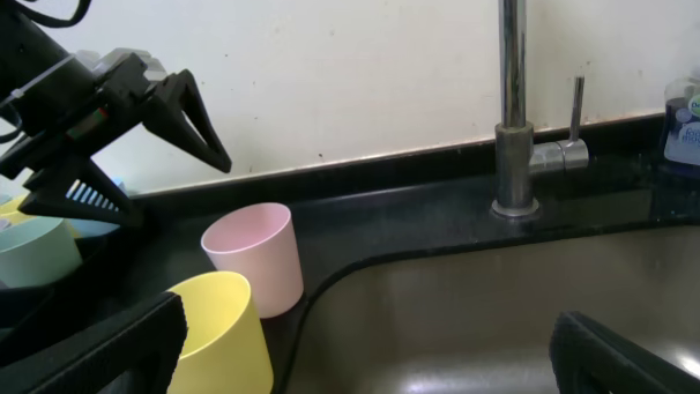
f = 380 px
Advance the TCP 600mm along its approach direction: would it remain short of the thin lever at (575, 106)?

no

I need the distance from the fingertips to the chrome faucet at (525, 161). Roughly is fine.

The straight-line distance between the gripper tips and the chrome faucet at (525, 161) is 343mm.

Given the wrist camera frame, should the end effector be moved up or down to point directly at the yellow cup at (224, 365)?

From the wrist cam's viewpoint, getting the tool on the yellow cup at (224, 365) means going down.

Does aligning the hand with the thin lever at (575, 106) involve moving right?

yes

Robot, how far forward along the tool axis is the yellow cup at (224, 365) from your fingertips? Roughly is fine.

In the gripper's forward direction, the gap from the tips to the yellow cup at (224, 365) measures 75mm.

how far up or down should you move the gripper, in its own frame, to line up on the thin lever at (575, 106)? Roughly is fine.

For the arm to point straight at the thin lever at (575, 106), its up/down shift in the gripper's frame is 29mm down.

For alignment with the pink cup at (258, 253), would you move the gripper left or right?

For alignment with the pink cup at (258, 253), the direction of travel is left.

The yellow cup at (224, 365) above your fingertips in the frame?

No.

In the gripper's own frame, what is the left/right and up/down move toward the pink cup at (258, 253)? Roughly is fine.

In the end effector's frame, pointing the fingers straight at the pink cup at (258, 253) calls for a shift of 93mm left and 115mm down.

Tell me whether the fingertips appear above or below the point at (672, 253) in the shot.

In the shot, the fingertips are below the point at (672, 253).

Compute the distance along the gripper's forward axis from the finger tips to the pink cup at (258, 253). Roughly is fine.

Only counting the approach direction, the pink cup at (258, 253) is forward of the fingertip plane by 174mm.

